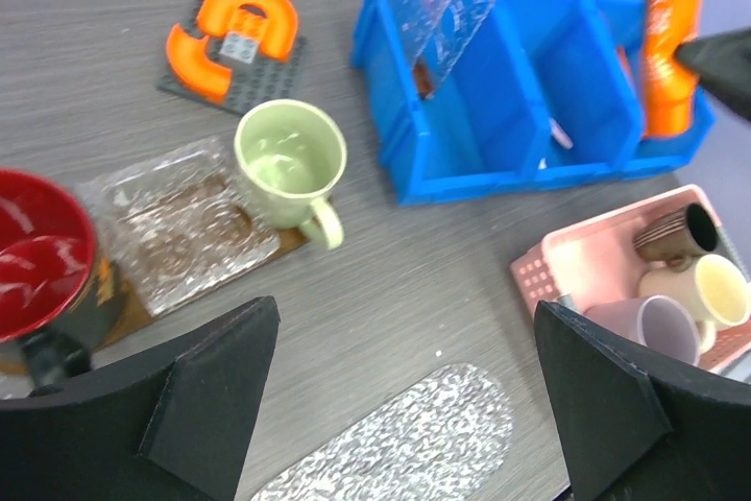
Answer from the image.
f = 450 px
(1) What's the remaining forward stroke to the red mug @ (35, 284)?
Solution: 11.7 centimetres
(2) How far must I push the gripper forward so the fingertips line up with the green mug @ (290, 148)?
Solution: 27.2 centimetres
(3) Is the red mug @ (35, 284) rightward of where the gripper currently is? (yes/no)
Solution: No
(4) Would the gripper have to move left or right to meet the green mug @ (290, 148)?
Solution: Left
